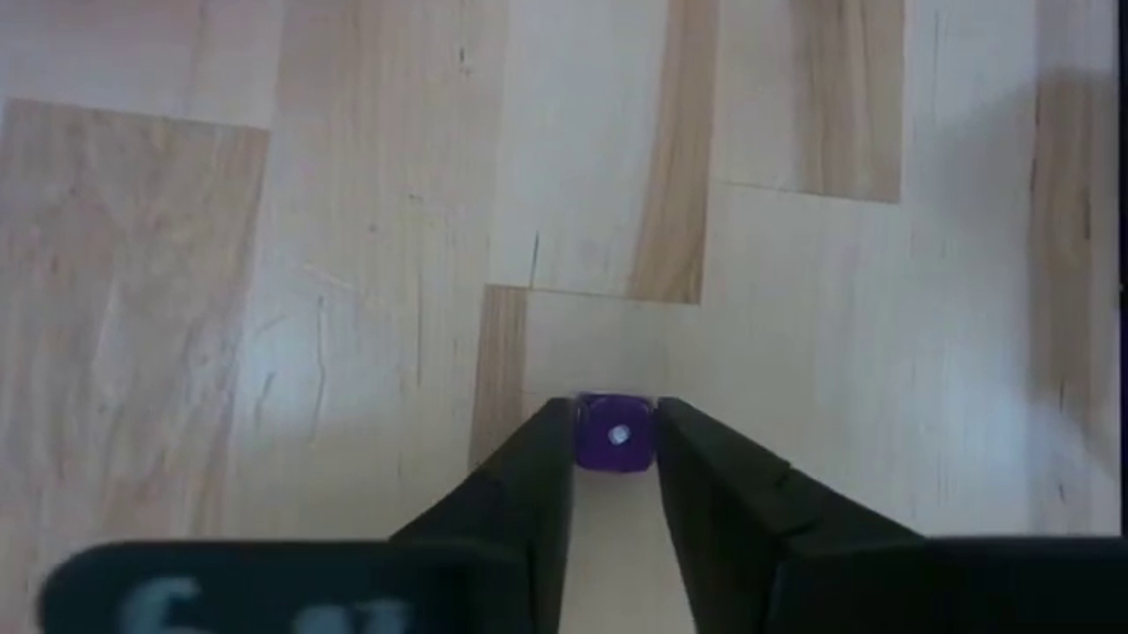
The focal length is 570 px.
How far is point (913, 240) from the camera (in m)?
0.123
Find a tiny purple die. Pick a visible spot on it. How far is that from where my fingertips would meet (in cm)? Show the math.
Where the fingertips would meet: pixel (620, 422), depth ≈ 11.0 cm
Tiny purple die: pixel (612, 414), depth ≈ 10.3 cm
Forward = object depth - fingertip depth = 10.3 - 11.0 = -0.7 cm
Right of the fingertips ≈ -0.2 cm
Down from the fingertips ≈ -0.2 cm
Total distance = √(forward² + right² + down²) = √((-0.7)² + (-0.2)² + (-0.2)²) = 0.8 cm
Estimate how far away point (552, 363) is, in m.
0.112
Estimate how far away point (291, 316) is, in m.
0.107
